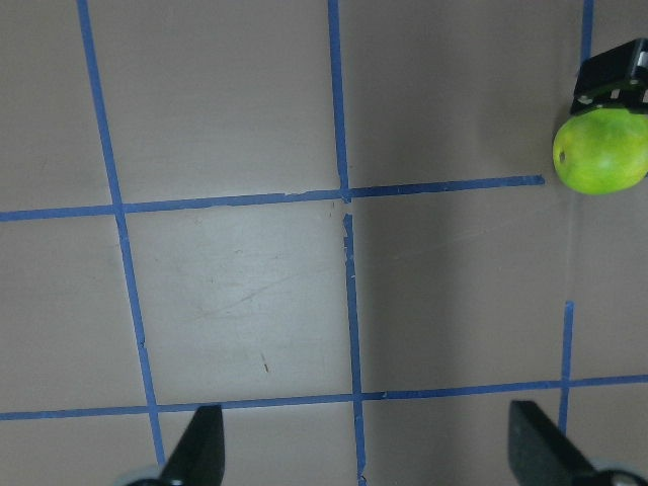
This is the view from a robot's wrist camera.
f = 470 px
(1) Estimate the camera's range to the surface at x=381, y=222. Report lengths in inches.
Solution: 19.5
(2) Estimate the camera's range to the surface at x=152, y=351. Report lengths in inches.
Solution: 21.0
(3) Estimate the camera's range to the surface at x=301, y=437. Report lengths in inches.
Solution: 22.0
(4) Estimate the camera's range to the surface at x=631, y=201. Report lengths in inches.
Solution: 19.3
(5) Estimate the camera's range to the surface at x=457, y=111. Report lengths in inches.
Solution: 18.4
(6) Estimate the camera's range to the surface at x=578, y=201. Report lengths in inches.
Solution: 19.3
